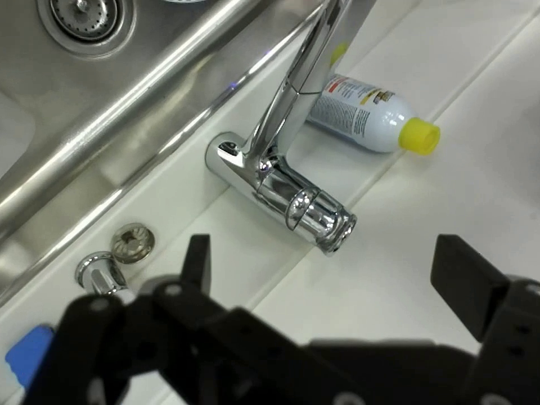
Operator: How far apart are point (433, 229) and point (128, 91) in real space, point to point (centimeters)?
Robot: 40.6
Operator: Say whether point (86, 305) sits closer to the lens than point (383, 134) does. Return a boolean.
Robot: true
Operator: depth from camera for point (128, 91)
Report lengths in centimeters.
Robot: 53.2
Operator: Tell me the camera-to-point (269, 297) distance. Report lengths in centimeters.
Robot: 45.9
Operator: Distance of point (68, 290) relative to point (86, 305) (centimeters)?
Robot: 42.5
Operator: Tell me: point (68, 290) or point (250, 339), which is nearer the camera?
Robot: point (250, 339)
